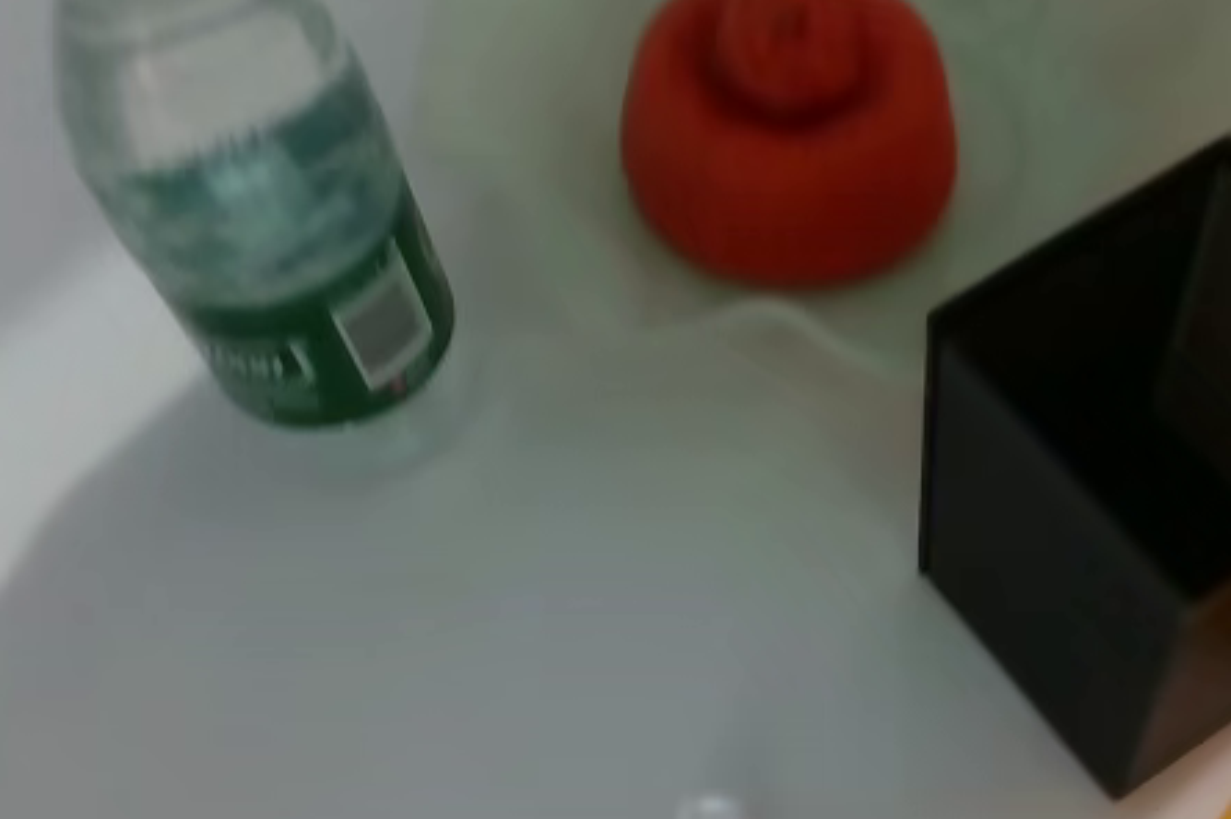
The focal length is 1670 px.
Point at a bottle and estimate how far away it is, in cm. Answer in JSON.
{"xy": [228, 134], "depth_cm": 31.7}
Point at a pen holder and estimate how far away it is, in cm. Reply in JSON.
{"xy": [1199, 424], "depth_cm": 37.8}
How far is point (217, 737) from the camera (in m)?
0.38
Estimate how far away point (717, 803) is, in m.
0.36
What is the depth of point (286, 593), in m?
0.40
